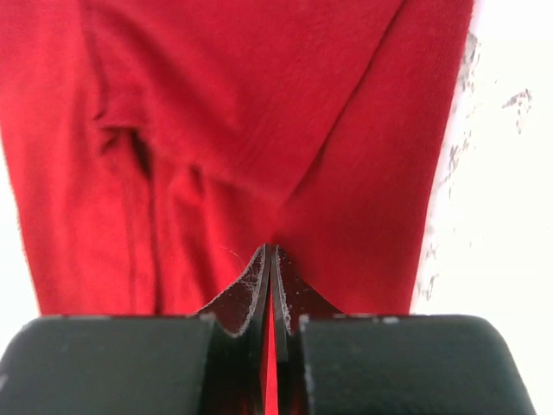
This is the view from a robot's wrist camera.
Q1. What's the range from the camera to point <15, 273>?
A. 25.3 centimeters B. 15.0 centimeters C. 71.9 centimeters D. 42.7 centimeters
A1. A

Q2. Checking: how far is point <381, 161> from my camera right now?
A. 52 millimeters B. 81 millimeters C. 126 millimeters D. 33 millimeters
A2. C

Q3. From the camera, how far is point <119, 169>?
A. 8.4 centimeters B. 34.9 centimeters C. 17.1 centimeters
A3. C

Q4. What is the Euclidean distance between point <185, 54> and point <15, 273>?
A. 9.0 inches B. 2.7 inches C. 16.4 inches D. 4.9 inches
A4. A

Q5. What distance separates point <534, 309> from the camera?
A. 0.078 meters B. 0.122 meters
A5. B

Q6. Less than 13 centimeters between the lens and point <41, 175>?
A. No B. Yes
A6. A

